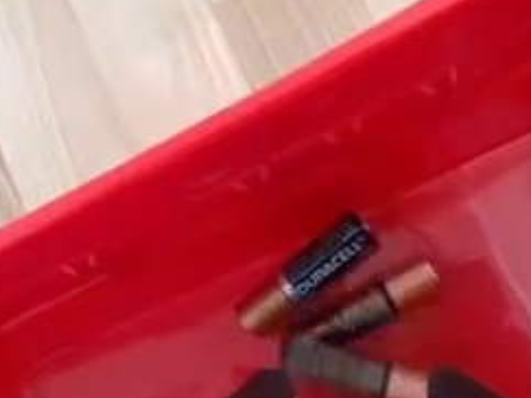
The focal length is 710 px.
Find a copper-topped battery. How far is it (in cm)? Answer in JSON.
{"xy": [379, 302], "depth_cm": 22.2}
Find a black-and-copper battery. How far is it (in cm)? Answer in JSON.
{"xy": [346, 246], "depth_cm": 22.0}
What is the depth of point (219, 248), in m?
0.21
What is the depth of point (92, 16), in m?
0.26
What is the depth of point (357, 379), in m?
0.22
